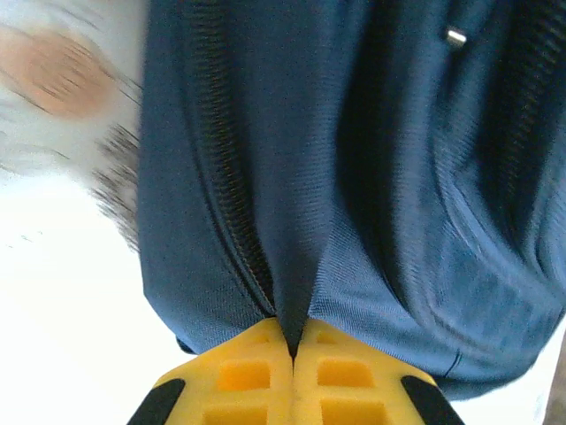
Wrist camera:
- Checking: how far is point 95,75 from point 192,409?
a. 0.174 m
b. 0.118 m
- b
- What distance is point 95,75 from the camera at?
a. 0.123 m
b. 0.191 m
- a
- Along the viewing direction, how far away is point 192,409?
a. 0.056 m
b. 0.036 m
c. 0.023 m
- a
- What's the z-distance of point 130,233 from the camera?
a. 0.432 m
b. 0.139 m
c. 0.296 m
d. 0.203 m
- b
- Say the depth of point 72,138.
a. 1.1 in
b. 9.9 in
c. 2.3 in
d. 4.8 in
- d
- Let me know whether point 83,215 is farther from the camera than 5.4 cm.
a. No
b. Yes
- b
